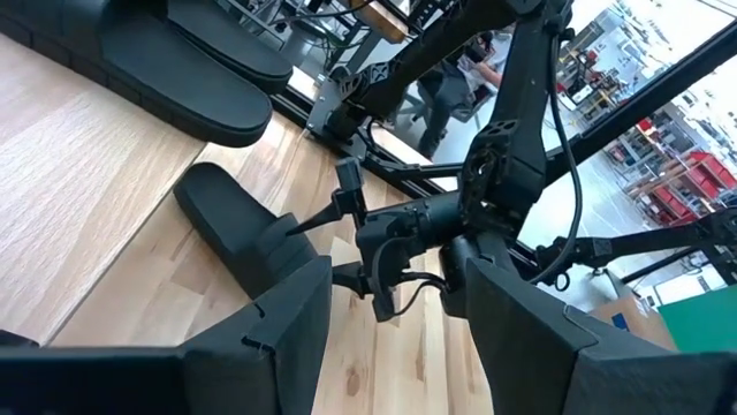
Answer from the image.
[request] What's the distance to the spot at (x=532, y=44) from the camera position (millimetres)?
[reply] 416 millimetres
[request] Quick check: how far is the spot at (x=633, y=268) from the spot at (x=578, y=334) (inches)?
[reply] 193.6 inches
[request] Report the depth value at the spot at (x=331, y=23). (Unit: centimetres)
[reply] 266.2 centimetres
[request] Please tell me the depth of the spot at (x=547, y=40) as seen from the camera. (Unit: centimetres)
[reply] 42.2 centimetres
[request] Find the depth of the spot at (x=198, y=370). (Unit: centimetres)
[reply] 4.0 centimetres
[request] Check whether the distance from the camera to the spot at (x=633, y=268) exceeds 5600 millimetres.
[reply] No
